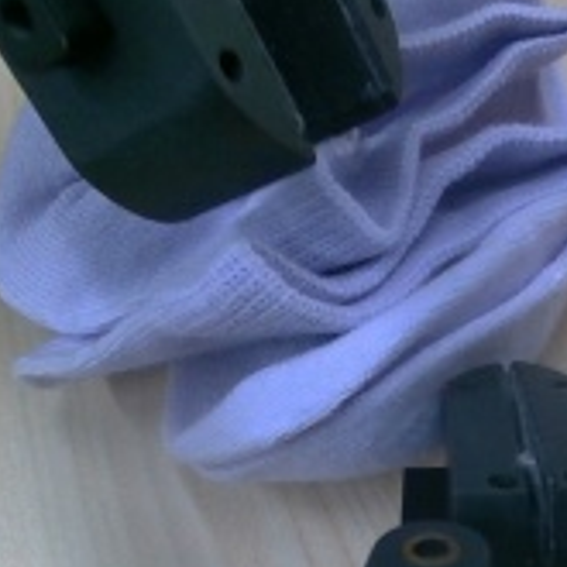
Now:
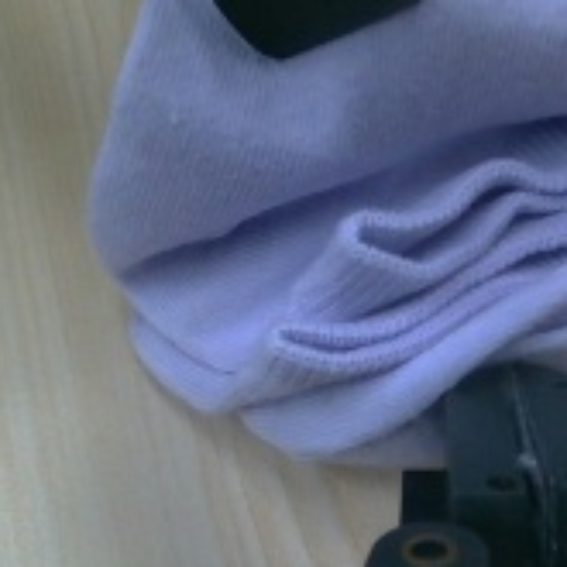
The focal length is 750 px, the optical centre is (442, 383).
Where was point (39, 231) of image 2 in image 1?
out of view
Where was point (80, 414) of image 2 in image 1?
out of view
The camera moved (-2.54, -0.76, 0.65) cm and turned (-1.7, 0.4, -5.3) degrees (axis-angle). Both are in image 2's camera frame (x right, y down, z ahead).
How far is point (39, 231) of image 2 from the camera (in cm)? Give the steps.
In image 1: out of view, so can't triangulate
Estimated depth ~ 15.1 cm
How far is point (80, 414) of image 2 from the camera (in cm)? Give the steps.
In image 1: out of view, so can't triangulate
Estimated depth ~ 13.0 cm
